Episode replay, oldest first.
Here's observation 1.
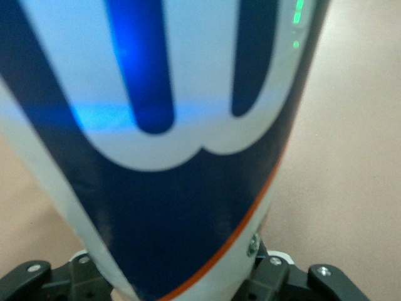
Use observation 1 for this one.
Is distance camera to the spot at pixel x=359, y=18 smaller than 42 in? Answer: Yes
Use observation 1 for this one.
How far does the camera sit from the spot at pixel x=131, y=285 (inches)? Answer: Maybe 3.3 in.
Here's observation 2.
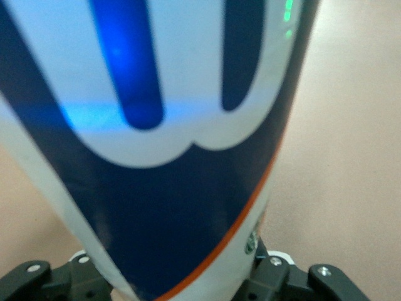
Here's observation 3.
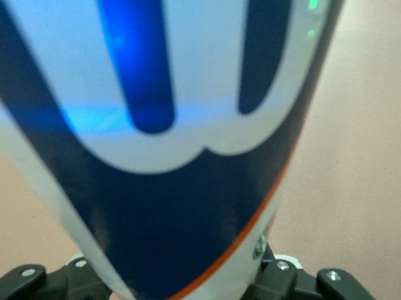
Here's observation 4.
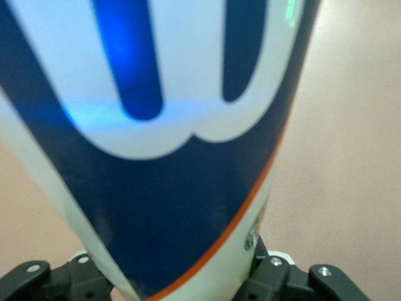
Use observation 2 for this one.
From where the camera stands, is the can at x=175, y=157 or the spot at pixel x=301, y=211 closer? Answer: The closer one is the can at x=175, y=157.
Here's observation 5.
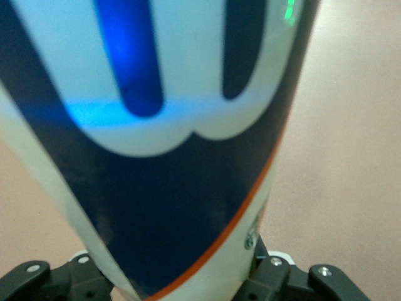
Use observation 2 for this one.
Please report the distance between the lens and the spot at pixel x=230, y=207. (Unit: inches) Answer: Somewhere near 2.7 in.
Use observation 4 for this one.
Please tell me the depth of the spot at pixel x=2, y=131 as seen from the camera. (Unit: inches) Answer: The depth is 1.8 in.
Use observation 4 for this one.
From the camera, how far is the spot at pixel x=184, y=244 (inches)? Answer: 2.6 in from the camera.
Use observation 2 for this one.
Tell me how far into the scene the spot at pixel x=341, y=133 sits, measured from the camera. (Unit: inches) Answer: Its depth is about 11.4 in.
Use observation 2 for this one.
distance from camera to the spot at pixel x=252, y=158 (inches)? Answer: It's roughly 2.5 in from the lens.
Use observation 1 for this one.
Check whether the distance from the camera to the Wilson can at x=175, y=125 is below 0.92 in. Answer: No
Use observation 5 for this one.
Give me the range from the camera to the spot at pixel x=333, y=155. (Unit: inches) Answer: I'd estimate 10.3 in.
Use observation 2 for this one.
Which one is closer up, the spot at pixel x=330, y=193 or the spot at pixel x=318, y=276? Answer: The spot at pixel x=318, y=276 is closer.
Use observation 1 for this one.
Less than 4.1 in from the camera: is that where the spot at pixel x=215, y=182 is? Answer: Yes
